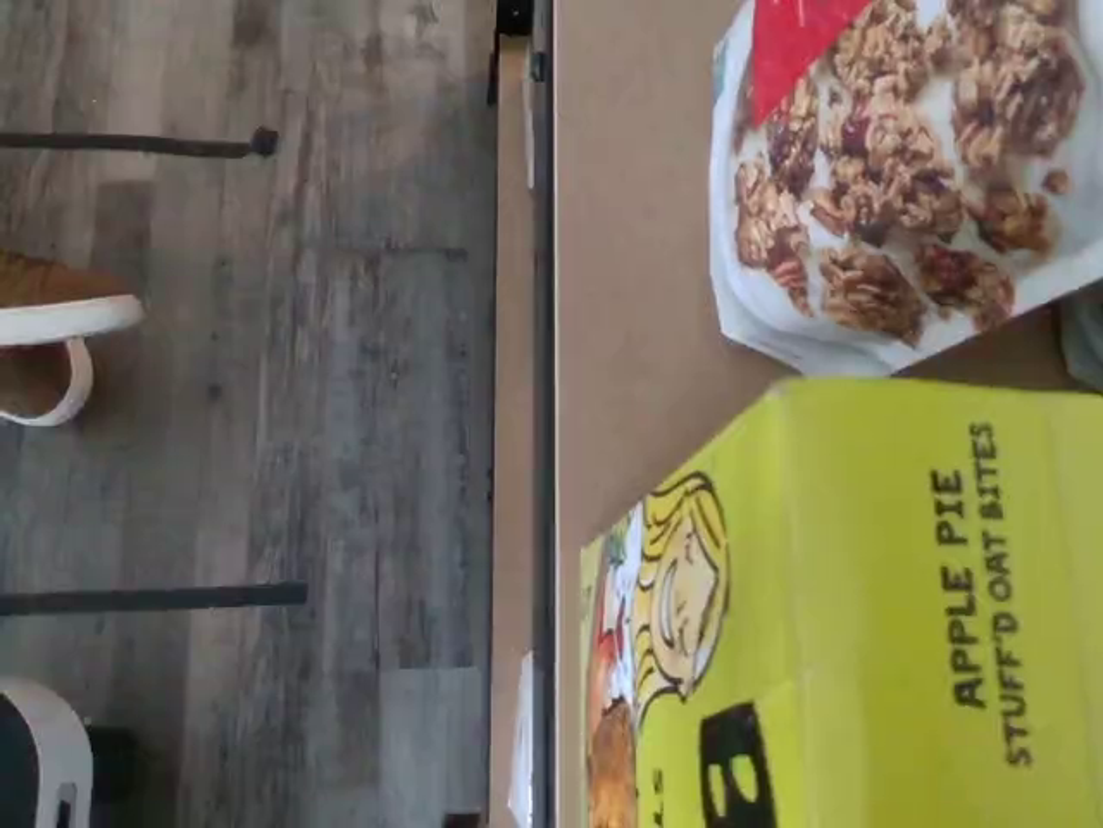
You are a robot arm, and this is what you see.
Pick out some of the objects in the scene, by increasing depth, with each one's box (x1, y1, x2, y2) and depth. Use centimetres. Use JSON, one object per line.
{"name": "yellow snack box", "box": [577, 380, 1103, 828], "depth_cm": 12.5}
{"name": "granola snack bag", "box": [710, 0, 1103, 374], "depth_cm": 20.9}
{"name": "brown shoe", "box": [0, 250, 143, 347], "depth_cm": 83.4}
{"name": "brown shoe", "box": [0, 340, 93, 428], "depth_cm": 94.8}

